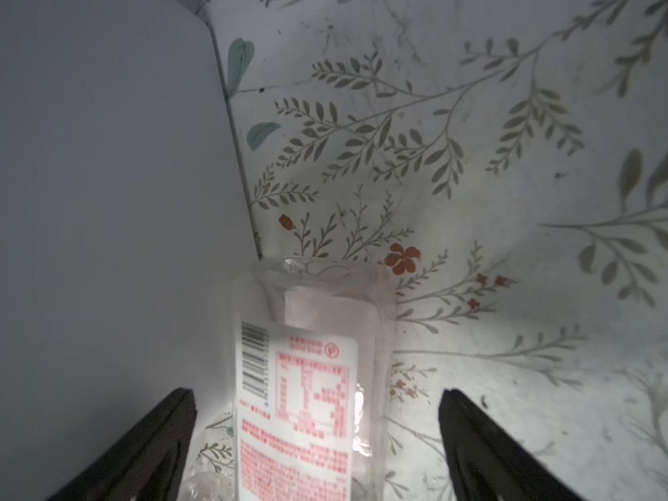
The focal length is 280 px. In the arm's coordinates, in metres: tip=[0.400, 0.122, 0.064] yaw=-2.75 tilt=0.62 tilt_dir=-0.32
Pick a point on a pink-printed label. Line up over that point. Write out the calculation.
Pink-printed label: at (299, 390)
Spot straight below the gripper: (322, 395)
Offset right in the picture ≈ -0.009 m
Offset up in the picture ≈ -0.001 m
Picture right, in the arm's axes = (cos(yaw), sin(yaw)) = (cos(-2.75), sin(-2.75)) = (-0.924, -0.382)
Picture up, in the arm's axes = (-sin(yaw), cos(yaw)) = (0.382, -0.924)
Move = offset right × picture right + offset up × picture up = -0.009 × (-0.924, -0.382) + (-0.001) × (0.382, -0.924) = (0.008, 0.004) m
Goal = tip + move = (0.400, 0.122) + (0.008, 0.004) = (0.408, 0.126) m
Length of the move = √(0.008² + 0.004²) = 0.009 m
Lined up before the move (within 0.02 m)? 0.009 < 0.02, so yes
